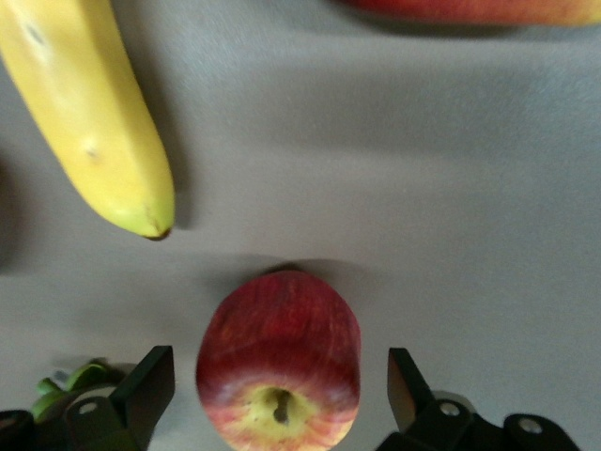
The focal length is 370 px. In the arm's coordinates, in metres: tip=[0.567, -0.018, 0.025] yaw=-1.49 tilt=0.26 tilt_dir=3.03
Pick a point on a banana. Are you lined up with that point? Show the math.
Banana: pixel (88, 112)
Where the gripper would land: (280, 367)
Gap right in the picture ≈ -0.062 m
Gap up in the picture ≈ 0.111 m
Picture right, in the arm's axes = (cos(yaw), sin(yaw)) = (cos(-1.49), sin(-1.49)) = (0.081, -0.997)
Picture up, in the arm's axes = (-sin(yaw), cos(yaw)) = (0.997, 0.081)
Move = gap right * picture right + gap up * picture up = -0.062 * (0.081, -0.997) + 0.111 * (0.997, 0.081) = (0.106, 0.071) m
Goal = tip + move = (0.567, -0.018) + (0.106, 0.071) = (0.673, 0.053) m
Distance to move = sqrt(0.106^2 + 0.071^2) = 0.128 m
Lined up (within 0.02 m)? 0.128 >= 0.02, so no
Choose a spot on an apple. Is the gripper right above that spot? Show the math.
Apple: pixel (280, 362)
Where the gripper would land: (280, 367)
Gap right in the picture ≈ 0.003 m
Gap up in the picture ≈ 0.029 m
Picture right, in the arm's axes = (cos(yaw), sin(yaw)) = (cos(-1.49), sin(-1.49)) = (0.081, -0.997)
Picture up, in the arm's axes = (-sin(yaw), cos(yaw)) = (0.997, 0.081)
Move = gap right * picture right + gap up * picture up = 0.003 * (0.081, -0.997) + 0.029 * (0.997, 0.081) = (0.029, -0.001) m
Goal = tip + move = (0.567, -0.018) + (0.029, -0.001) = (0.596, -0.019) m
Distance to move = sqrt(0.029^2 + (-0.001)^2) = 0.029 m
Lined up (within 0.02 m)? 0.029 >= 0.02, so no
